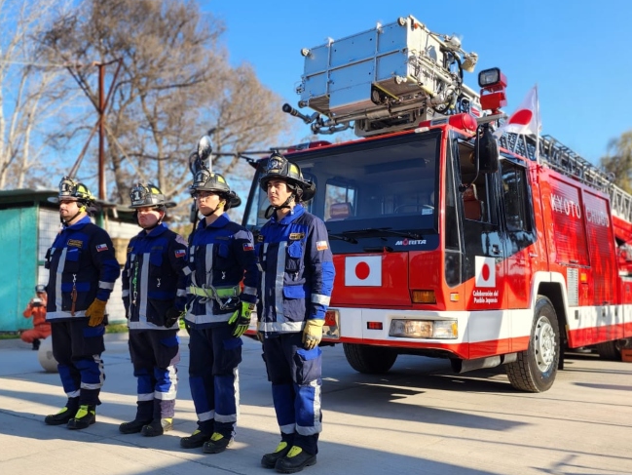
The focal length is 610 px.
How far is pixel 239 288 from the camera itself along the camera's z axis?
440 centimetres

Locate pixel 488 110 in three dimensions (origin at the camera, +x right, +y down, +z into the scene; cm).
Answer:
(199, -146, 706)

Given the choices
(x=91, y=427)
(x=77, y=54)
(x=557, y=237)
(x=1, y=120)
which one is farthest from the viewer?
(x=77, y=54)

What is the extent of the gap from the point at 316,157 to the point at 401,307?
195cm

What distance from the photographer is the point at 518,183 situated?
637cm

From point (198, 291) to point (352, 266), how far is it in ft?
5.43

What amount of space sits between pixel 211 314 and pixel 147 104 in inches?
1047

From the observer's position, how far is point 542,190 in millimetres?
6826

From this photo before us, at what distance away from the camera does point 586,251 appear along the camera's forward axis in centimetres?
775

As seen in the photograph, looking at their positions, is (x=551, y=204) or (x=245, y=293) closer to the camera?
(x=245, y=293)

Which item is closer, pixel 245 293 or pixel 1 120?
pixel 245 293

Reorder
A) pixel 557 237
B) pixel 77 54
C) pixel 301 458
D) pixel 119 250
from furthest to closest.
pixel 77 54
pixel 119 250
pixel 557 237
pixel 301 458

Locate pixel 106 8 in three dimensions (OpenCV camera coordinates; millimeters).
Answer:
(-9463, -10346, 28013)

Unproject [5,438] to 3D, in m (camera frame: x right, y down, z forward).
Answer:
(-2.41, 1.56, 4.77)

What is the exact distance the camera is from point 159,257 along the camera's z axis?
16.0 ft

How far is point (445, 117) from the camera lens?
6.50 m

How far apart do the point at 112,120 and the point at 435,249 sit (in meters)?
26.2

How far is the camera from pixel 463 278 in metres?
5.24

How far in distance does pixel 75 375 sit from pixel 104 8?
26531 millimetres

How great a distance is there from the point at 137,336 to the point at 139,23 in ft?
87.1

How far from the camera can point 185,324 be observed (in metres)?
4.60

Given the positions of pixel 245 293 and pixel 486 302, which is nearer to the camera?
pixel 245 293

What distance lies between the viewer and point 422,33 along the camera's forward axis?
6287 millimetres
